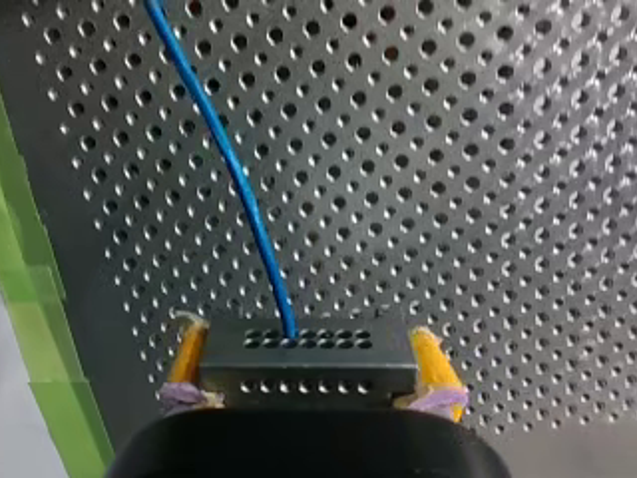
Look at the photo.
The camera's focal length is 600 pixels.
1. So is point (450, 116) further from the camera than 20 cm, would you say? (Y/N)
Y.
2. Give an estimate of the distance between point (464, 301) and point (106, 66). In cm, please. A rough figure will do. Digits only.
26
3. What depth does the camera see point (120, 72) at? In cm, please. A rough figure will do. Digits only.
34
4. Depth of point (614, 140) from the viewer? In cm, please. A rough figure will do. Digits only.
35
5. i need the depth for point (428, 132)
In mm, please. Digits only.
350
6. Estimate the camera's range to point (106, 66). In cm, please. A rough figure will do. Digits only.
34
